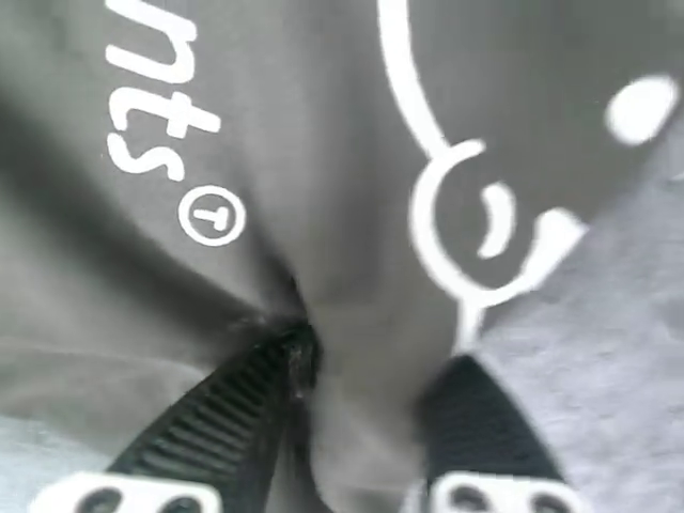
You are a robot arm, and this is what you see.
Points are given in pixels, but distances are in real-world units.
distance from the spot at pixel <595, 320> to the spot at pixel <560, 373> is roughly 1.7 cm
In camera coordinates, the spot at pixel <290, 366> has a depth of 11.5 cm.
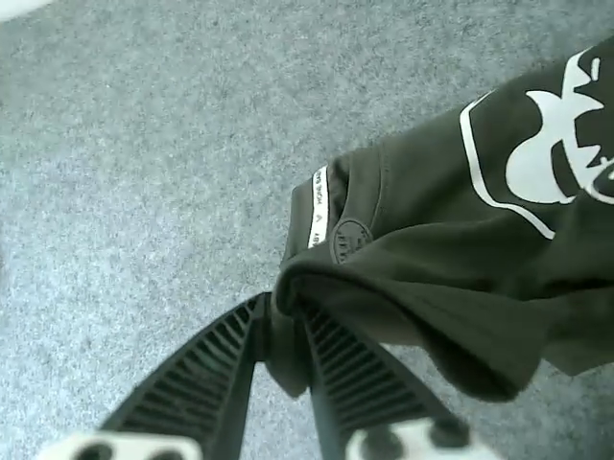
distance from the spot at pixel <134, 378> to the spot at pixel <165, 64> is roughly 25.9 cm
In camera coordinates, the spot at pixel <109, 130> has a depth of 38.9 cm.
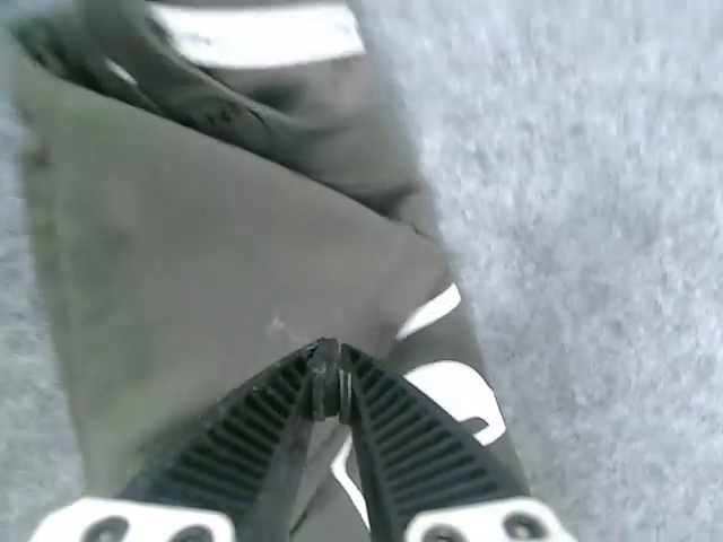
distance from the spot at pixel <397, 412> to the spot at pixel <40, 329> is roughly 11.7 cm
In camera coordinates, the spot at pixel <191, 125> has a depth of 13.7 cm.
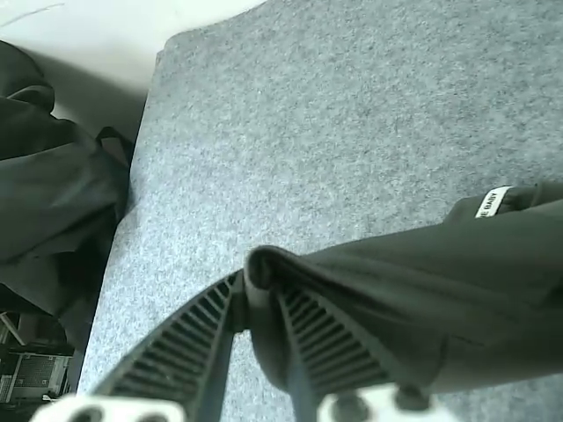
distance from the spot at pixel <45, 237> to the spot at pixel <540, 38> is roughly 49.2 cm
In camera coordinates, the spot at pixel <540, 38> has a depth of 26.7 cm.
